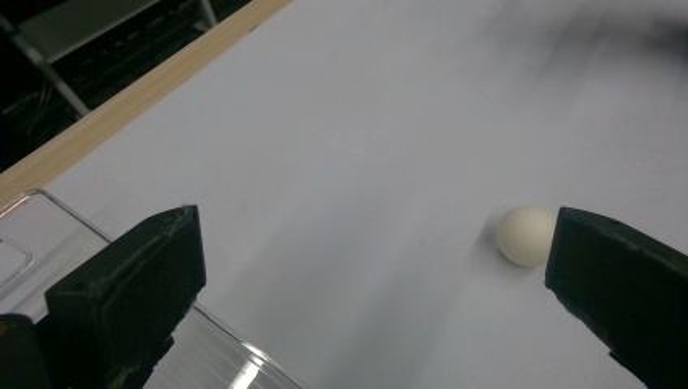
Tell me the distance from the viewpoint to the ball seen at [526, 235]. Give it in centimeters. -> about 21.9 cm
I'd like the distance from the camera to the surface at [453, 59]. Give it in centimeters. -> about 39.5 cm
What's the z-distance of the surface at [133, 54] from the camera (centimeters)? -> about 186.1 cm
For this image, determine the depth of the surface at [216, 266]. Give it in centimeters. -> about 27.1 cm
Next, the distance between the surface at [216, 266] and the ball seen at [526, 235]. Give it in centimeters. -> about 22.1 cm
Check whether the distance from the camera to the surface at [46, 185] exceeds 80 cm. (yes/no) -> no
